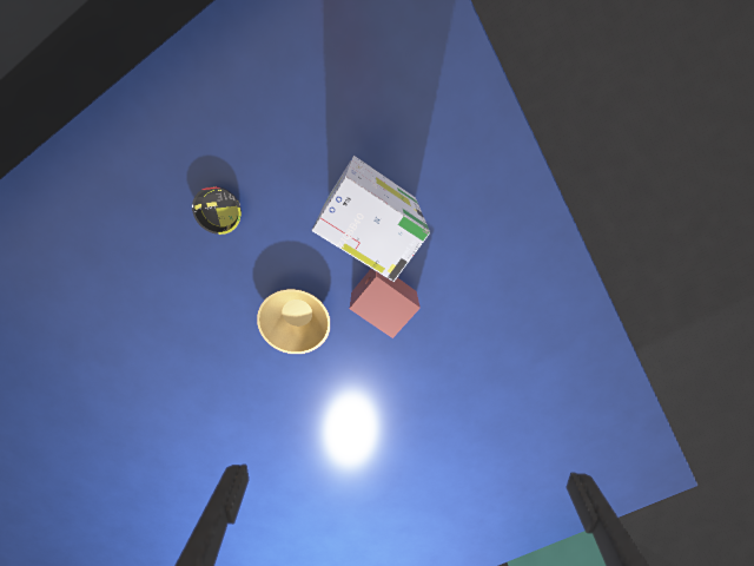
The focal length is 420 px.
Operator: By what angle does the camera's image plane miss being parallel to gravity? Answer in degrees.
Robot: 67
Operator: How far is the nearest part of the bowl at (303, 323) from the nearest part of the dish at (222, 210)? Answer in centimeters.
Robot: 10.1
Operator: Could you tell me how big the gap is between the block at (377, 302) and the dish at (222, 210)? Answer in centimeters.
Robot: 18.3
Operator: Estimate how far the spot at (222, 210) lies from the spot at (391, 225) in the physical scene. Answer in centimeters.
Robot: 27.7
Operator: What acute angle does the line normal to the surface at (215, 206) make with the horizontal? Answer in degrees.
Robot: 90
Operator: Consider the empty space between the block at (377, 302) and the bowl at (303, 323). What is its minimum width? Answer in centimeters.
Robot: 3.5
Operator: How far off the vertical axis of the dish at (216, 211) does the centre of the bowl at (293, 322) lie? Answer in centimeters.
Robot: 18.3
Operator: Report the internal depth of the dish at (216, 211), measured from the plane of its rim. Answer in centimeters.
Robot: 1.4
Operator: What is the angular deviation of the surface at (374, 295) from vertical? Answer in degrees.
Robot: 90
